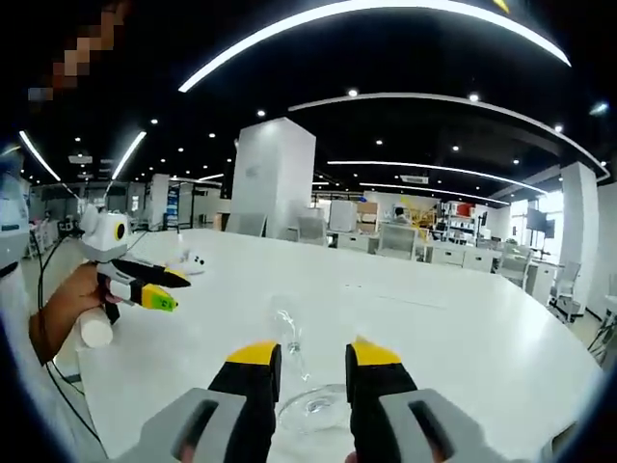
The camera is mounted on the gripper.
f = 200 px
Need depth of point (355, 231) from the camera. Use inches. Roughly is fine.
108 in.
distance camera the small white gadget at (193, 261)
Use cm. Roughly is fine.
54 cm.
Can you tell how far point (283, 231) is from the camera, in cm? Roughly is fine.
305 cm.
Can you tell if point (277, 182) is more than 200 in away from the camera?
No.
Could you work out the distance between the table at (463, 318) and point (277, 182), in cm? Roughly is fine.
278 cm.
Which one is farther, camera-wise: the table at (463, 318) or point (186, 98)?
Point (186, 98).
